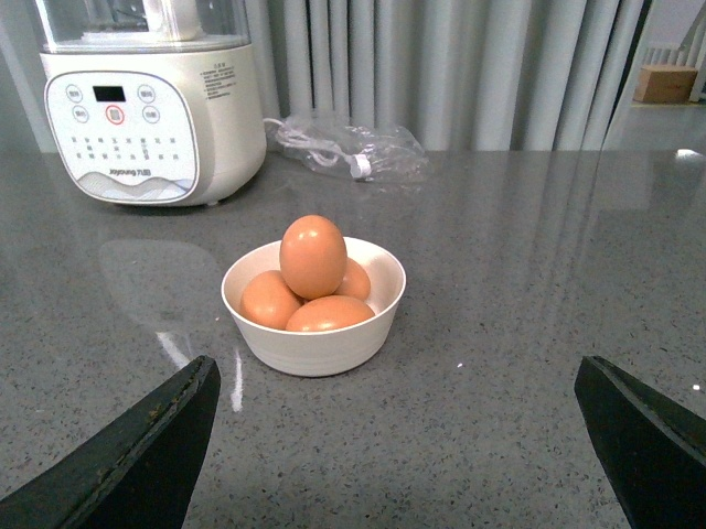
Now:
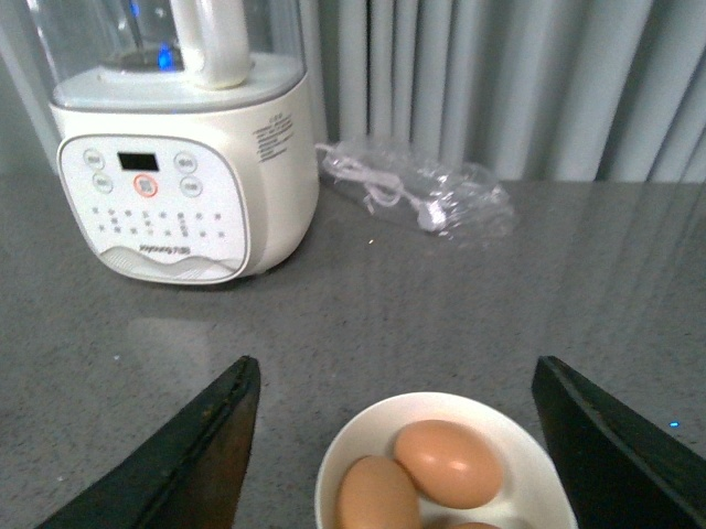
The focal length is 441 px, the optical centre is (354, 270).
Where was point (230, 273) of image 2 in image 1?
[183, 193]
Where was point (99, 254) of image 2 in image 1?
[76, 180]
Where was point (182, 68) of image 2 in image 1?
[147, 30]
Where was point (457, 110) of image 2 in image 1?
[386, 89]
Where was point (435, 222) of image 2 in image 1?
[361, 168]
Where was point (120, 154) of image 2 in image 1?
[95, 88]
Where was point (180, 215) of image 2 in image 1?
[142, 140]
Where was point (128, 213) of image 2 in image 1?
[100, 140]
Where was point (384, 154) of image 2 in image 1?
[326, 126]
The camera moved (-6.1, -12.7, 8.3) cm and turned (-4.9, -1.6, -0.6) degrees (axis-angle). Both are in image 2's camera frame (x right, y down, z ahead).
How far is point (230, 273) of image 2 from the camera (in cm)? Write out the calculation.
Match in image 1: (183, 193)
Lens distortion: small
With the camera's turn undone = (183, 193) rotated by (4.9, 1.6, 0.6) degrees = (195, 153)
Disparity in y = 153 - 273 = -120 px
Pixels from centre = 153 - 270 = -117 px
Depth = (focal length · move down - pixels from centre · move ahead) / disparity = (441 · (-12.7) - (-117) · 8.3) / (-120) = (-5600.7 - (-971.1)) / (-120) = -4629.6 / (-120) = 38.6 cm
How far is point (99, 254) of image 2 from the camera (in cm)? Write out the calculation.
Match in image 1: (76, 180)
Lens distortion: small
With the camera's turn undone = (76, 180) rotated by (4.9, 1.6, 0.6) degrees = (88, 139)
Disparity in y = 139 - 254 = -115 px
Pixels from centre = 139 - 270 = -131 px
Depth = (focal length · move down - pixels from centre · move ahead) / disparity = (441 · (-12.7) - (-131) · 8.3) / (-115) = (-5600.7 - (-1087.3)) / (-115) = -4513.4 / (-115) = 39.2 cm
